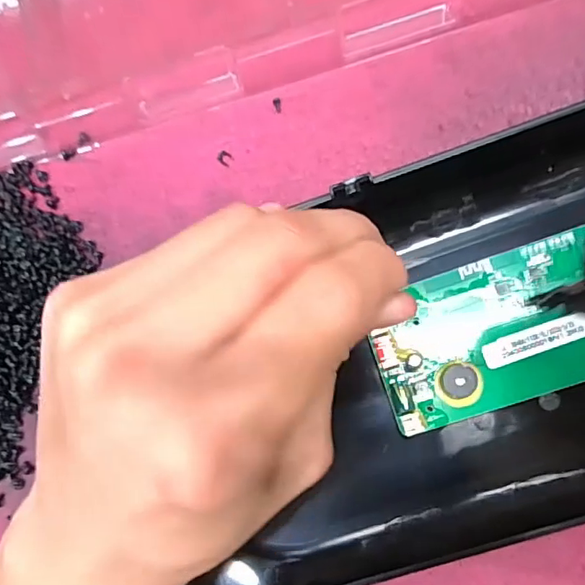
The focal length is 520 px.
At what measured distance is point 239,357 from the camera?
0.325ft

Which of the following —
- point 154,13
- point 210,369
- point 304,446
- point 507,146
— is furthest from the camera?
point 154,13

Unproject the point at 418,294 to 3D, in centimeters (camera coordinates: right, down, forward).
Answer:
(5.3, 0.3, 22.0)

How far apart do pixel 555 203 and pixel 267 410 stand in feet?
0.567

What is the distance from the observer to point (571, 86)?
0.243 meters

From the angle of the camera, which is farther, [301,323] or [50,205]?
[50,205]

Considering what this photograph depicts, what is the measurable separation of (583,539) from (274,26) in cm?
26.4

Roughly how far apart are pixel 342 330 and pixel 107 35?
9.51 inches

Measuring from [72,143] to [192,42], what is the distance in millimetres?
75

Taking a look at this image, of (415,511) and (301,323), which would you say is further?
(415,511)

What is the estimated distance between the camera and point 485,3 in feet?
0.842

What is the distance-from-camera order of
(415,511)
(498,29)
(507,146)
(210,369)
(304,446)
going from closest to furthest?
1. (210,369)
2. (304,446)
3. (415,511)
4. (507,146)
5. (498,29)

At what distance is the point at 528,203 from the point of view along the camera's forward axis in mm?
221

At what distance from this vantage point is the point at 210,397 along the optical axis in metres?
0.093

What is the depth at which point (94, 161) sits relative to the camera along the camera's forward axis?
0.874 feet

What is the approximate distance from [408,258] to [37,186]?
0.594 ft

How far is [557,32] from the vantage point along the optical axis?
9.83 inches

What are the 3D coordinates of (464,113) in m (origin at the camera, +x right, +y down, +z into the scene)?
(0.077, -0.076, 0.246)

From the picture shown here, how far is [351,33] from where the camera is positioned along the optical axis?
0.856 feet

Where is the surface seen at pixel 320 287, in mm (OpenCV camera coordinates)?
(6, 0, 111)

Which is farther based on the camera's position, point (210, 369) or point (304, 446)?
point (304, 446)

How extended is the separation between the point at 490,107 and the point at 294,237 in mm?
169

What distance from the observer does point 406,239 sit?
231 millimetres
